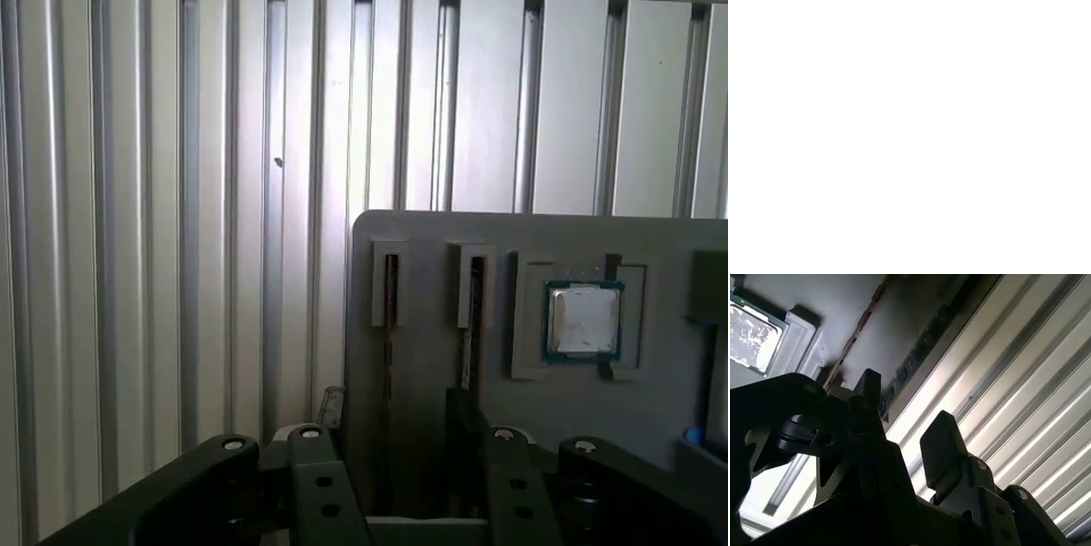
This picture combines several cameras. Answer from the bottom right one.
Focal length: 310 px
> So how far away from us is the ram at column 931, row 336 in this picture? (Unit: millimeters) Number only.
185
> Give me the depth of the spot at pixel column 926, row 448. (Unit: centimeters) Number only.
14.5
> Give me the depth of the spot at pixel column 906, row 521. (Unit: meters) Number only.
0.069
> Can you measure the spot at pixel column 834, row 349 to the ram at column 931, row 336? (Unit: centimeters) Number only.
5.9
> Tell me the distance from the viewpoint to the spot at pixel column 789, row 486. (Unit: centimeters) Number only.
24.9
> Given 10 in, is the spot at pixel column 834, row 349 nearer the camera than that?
Yep.
